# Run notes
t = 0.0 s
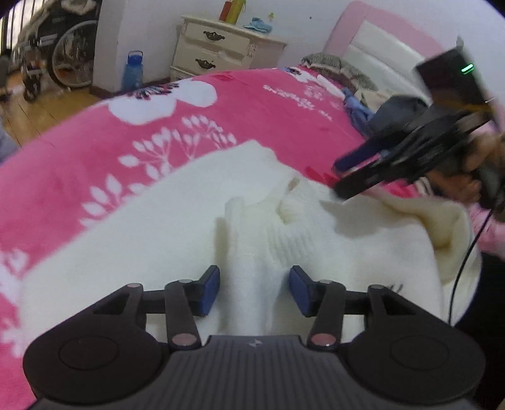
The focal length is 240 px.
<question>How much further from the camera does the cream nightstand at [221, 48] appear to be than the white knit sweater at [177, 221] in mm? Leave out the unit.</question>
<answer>878</answer>
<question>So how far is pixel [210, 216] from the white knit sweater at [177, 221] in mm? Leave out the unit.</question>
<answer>26</answer>
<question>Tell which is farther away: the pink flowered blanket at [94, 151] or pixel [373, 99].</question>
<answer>pixel [373, 99]</answer>
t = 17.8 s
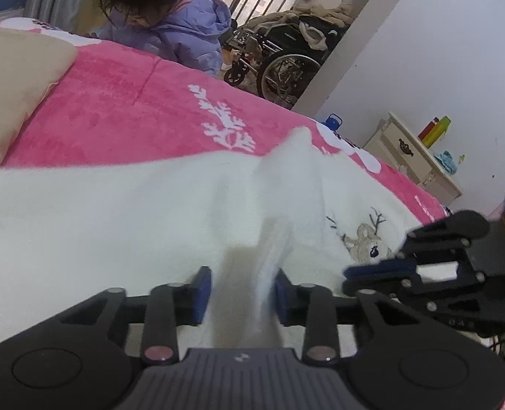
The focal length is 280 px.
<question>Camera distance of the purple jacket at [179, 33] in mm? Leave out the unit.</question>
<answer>681</answer>
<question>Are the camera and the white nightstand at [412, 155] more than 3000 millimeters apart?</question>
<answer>nope</answer>
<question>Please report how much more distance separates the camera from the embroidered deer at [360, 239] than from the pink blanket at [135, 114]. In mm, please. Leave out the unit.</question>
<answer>41</answer>
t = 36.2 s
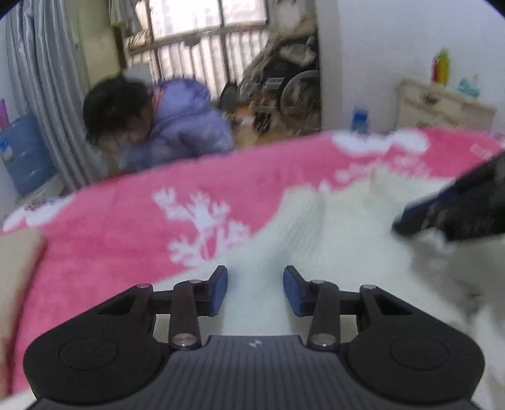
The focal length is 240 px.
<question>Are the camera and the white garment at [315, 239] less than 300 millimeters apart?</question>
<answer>yep</answer>
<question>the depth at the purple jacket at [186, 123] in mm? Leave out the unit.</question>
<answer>667</answer>
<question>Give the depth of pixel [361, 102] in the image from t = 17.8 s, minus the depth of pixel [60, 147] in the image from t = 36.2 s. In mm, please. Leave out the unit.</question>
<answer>573</answer>
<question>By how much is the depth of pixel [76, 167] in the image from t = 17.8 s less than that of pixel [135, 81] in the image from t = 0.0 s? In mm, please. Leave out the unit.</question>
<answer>864</answer>
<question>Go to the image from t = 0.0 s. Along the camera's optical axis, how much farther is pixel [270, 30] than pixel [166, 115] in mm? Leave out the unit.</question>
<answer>862</answer>
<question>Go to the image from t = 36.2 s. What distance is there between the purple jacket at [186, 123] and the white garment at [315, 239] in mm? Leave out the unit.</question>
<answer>624</answer>
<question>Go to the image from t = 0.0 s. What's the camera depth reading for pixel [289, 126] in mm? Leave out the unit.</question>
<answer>374</answer>
